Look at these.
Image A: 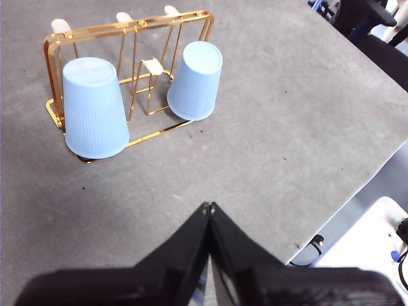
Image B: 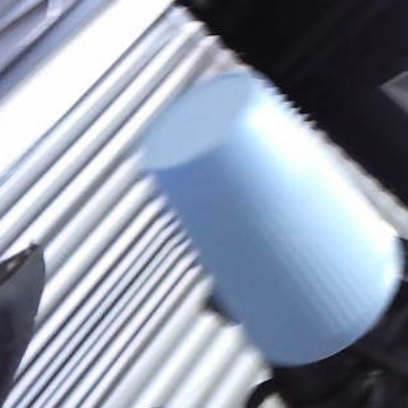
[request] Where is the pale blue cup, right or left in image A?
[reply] left
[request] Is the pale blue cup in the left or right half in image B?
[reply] right
